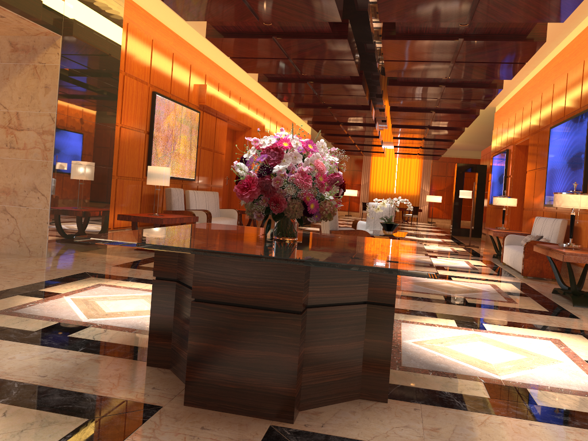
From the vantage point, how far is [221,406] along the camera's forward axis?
7.56 feet

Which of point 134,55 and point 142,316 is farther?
point 134,55

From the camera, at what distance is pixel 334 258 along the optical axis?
2.22 m

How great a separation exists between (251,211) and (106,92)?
5.35 m

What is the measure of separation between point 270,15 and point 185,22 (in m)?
3.91

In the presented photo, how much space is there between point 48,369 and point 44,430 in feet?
2.31

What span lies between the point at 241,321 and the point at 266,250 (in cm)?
34

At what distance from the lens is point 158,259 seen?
2803 millimetres

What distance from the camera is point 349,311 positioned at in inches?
98.9

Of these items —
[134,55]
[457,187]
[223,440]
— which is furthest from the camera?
[457,187]

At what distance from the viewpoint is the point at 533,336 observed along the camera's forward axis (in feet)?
13.6

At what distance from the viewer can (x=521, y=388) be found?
114 inches

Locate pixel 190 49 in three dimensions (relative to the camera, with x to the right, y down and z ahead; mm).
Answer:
(-2058, -2988, 10102)

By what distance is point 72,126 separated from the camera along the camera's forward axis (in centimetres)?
658

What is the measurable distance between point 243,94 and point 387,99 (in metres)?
4.74

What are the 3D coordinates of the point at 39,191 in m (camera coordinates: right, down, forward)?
(-3.15, -0.11, 6.32)

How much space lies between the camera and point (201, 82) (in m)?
10.7

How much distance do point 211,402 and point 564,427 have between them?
167cm

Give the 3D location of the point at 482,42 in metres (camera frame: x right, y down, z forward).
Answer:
(2.58, -2.16, 6.97)

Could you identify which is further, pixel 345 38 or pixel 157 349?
pixel 345 38

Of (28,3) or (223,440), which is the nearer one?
(223,440)

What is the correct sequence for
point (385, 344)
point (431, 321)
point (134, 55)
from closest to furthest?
1. point (385, 344)
2. point (431, 321)
3. point (134, 55)

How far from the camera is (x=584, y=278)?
20.5 feet
